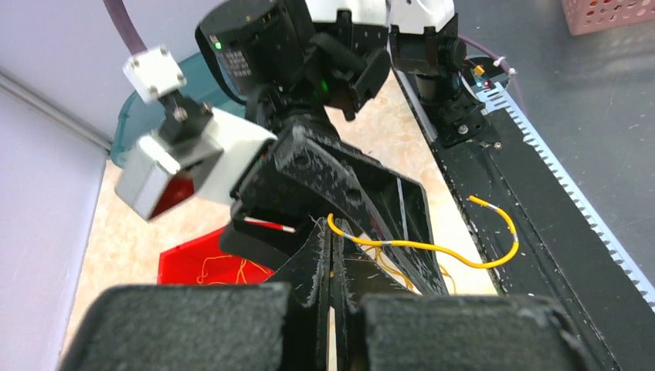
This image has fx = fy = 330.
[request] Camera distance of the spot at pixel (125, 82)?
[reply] 0.75 meters.
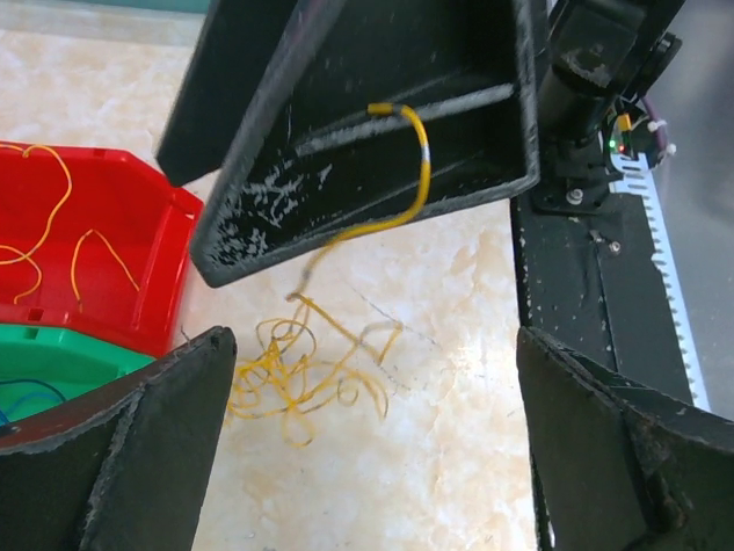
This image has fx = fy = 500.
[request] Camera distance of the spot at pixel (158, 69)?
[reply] 0.46 meters.
